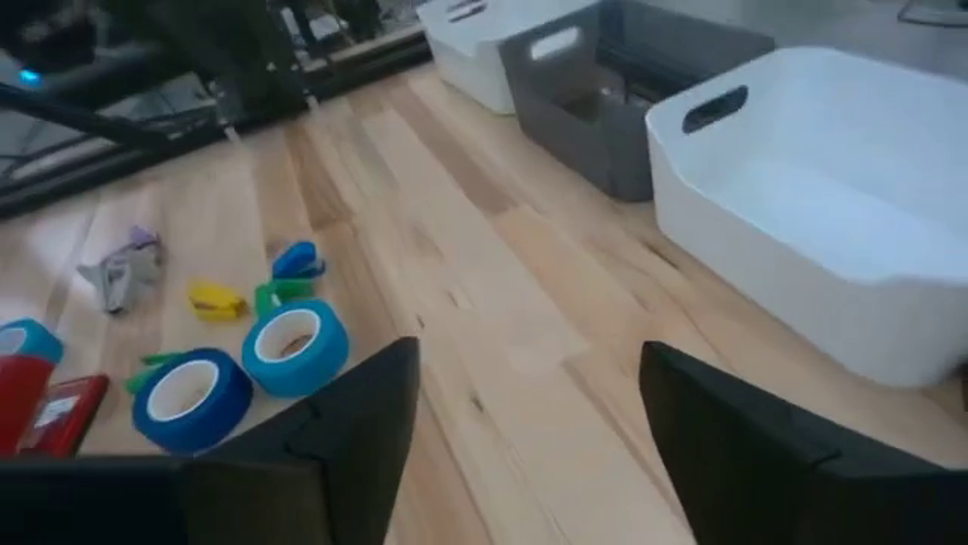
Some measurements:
Q1. Which direction in the picture, left or right, would the blue tape roll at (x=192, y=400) travel if it were pushed directly toward the gripper?
A1. right

Q2. With pixel x growing to the right, is the gripper's x-coordinate smaller or larger than the blue tape roll's in the camera image?
A2. larger

Q3. Suppose the white bin at (x=811, y=180) and a cup placed at the exact middle of the image trade positions. Which way does the cup travel, left or right?
A3. right

